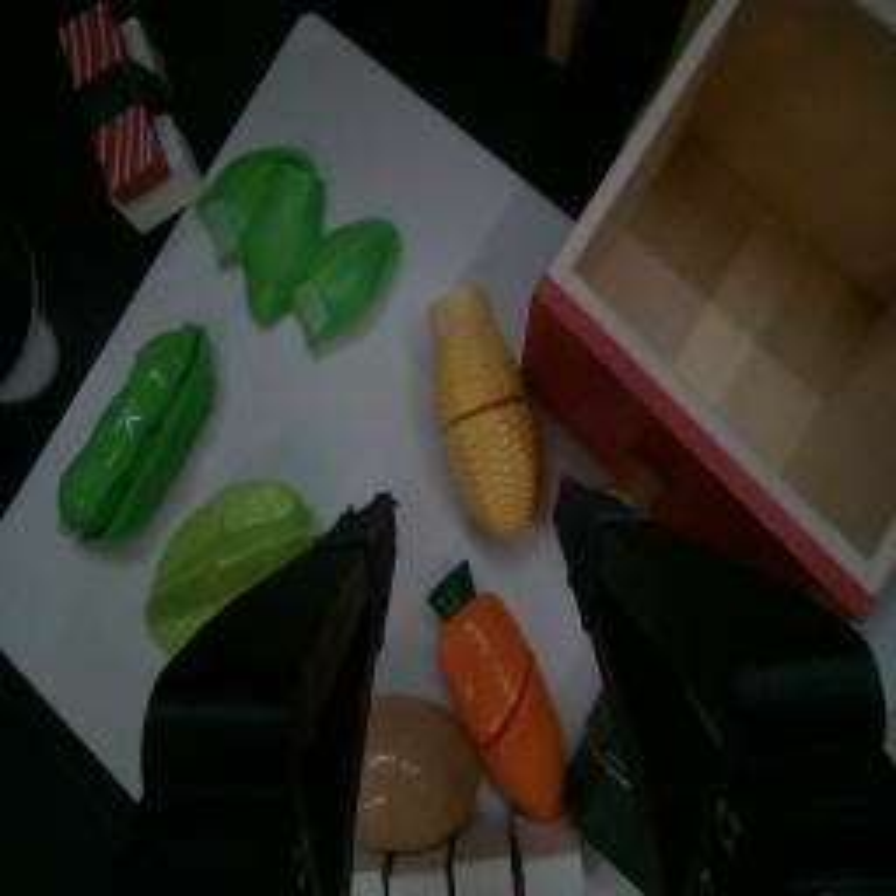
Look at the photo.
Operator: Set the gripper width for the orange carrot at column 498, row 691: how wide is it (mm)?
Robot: Probably around 31 millimetres.
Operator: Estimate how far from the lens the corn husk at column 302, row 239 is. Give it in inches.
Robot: Depth: 10.1 inches.
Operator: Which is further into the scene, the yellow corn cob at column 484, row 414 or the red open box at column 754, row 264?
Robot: The red open box is the more distant one.
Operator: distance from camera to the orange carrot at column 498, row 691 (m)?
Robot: It's roughly 0.200 metres from the lens.
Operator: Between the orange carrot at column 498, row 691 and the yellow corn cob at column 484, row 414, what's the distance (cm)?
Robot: Looks like 7.7 centimetres.
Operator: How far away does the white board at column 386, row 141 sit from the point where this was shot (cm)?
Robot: 27.3 centimetres or so.
